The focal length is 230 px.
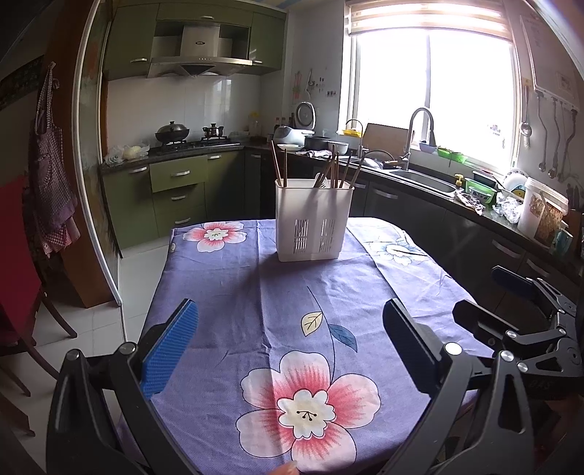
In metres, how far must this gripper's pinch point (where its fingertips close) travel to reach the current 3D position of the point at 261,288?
0.26

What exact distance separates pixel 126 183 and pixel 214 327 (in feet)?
5.41

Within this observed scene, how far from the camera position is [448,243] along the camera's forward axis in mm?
771

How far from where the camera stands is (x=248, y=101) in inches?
87.04

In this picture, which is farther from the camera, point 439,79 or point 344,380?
point 439,79

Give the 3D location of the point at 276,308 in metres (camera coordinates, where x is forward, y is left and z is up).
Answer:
(0.343, 0.021, -0.108)

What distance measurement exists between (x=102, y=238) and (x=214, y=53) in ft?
6.17

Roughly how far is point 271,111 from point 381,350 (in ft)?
8.11

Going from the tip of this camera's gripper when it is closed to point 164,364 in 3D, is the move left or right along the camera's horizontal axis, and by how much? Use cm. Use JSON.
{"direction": "left", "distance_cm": 5.2}

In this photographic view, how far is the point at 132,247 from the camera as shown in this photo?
5.271ft

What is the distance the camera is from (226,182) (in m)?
1.92

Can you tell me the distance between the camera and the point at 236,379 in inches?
9.02

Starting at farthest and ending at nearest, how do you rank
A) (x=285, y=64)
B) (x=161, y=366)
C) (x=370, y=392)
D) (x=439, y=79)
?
(x=285, y=64) → (x=439, y=79) → (x=370, y=392) → (x=161, y=366)

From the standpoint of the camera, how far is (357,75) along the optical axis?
1499 mm

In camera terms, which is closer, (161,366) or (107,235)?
(161,366)

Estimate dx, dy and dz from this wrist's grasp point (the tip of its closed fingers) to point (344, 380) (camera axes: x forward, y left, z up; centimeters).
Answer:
(10.4, -6.8, -14.1)

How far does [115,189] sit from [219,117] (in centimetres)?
136.3

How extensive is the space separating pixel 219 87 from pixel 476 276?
2666 millimetres

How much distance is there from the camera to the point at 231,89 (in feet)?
6.63

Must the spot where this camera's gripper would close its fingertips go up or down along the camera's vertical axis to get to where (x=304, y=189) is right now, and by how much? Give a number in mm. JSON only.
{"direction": "up", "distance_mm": 121}

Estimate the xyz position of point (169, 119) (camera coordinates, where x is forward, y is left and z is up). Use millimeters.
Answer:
(1771, 1203, 1192)

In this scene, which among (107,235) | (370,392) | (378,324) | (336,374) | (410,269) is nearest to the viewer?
(370,392)

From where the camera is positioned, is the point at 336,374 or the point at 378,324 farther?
the point at 378,324

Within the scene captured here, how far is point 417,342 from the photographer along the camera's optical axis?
2.89 inches

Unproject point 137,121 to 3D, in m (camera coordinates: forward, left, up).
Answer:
(1.572, 1.464, 1.130)

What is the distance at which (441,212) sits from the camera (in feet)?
2.50

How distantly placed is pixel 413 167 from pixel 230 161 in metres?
1.47
